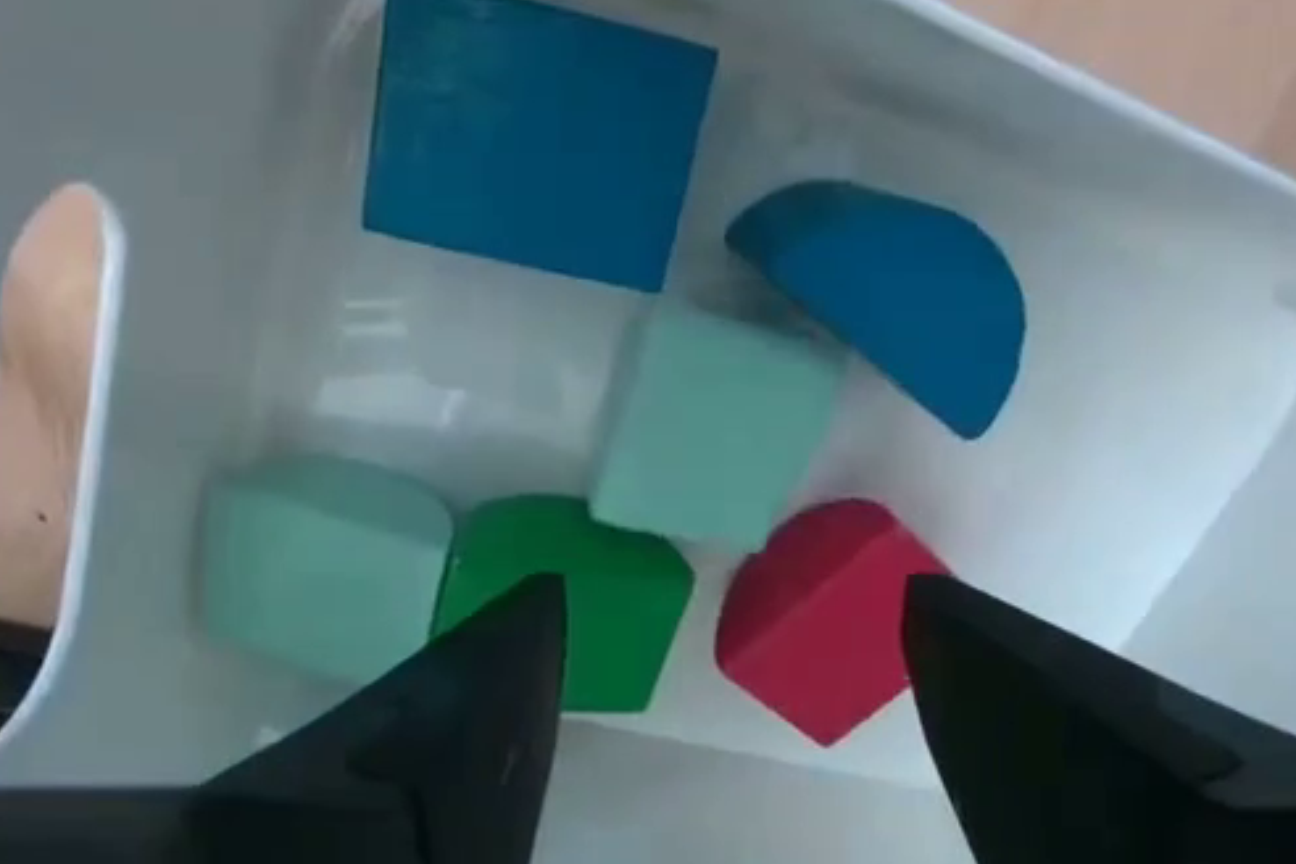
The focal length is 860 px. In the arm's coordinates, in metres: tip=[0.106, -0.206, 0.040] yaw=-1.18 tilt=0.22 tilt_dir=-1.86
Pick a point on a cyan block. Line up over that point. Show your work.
Cyan block: at (327, 533)
Where the gripper would land: (681, 509)
Error right in the image ≈ -0.054 m
Error up in the image ≈ -0.002 m
Image right, in the arm's axes = (cos(yaw), sin(yaw)) = (cos(-1.18), sin(-1.18)) = (0.381, -0.925)
Image up, in the arm's axes = (-sin(yaw), cos(yaw)) = (0.925, 0.381)
Move = error right · image right + error up · image up = -0.054 · (0.381, -0.925) + (-0.002) · (0.925, 0.381) = (-0.022, 0.049) m
Target = tip + move = (0.106, -0.206) + (-0.022, 0.049) = (0.084, -0.157) m
Distance to move = √((-0.022)² + 0.049²) = 0.054 m
Already lined up (within 0.02 m)? 0.054 ≥ 0.02, so no
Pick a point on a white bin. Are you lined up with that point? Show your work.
White bin: at (1210, 499)
Where the gripper would land: (681, 509)
Error right in the image ≈ 0.112 m
Error up in the image ≈ -0.018 m
Image right, in the arm's axes = (cos(yaw), sin(yaw)) = (cos(-1.18), sin(-1.18)) = (0.381, -0.925)
Image up, in the arm's axes = (-sin(yaw), cos(yaw)) = (0.925, 0.381)
Move = error right · image right + error up · image up = 0.112 · (0.381, -0.925) + (-0.018) · (0.925, 0.381) = (0.026, -0.110) m
Target = tip + move = (0.106, -0.206) + (0.026, -0.110) = (0.132, -0.316) m
Distance to move = √(0.026² + (-0.110)²) = 0.113 m
Lined up (within 0.02 m)? 0.113 ≥ 0.02, so no
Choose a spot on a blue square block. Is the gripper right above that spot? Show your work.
Blue square block: at (538, 98)
Where the gripper would land: (681, 509)
Error right in the image ≈ -0.019 m
Error up in the image ≈ 0.060 m
Image right, in the arm's axes = (cos(yaw), sin(yaw)) = (cos(-1.18), sin(-1.18)) = (0.381, -0.925)
Image up, in the arm's axes = (-sin(yaw), cos(yaw)) = (0.925, 0.381)
Move = error right · image right + error up · image up = -0.019 · (0.381, -0.925) + 0.060 · (0.925, 0.381) = (0.048, 0.040) m
Target = tip + move = (0.106, -0.206) + (0.048, 0.040) = (0.154, -0.166) m
Distance to move = √(0.048² + 0.040²) = 0.062 m
Lined up (within 0.02 m)? 0.062 ≥ 0.02, so no
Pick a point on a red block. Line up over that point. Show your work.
Red block: at (812, 604)
Where the gripper would land: (681, 509)
Error right in the image ≈ 0.020 m
Error up in the image ≈ -0.017 m
Image right, in the arm's axes = (cos(yaw), sin(yaw)) = (cos(-1.18), sin(-1.18)) = (0.381, -0.925)
Image up, in the arm's axes = (-sin(yaw), cos(yaw)) = (0.925, 0.381)
Move = error right · image right + error up · image up = 0.020 · (0.381, -0.925) + (-0.017) · (0.925, 0.381) = (-0.008, -0.025) m
Target = tip + move = (0.106, -0.206) + (-0.008, -0.025) = (0.098, -0.231) m
Distance to move = √((-0.008)² + (-0.025)²) = 0.026 m
Already lined up (within 0.02 m)? 0.026 ≥ 0.02, so no
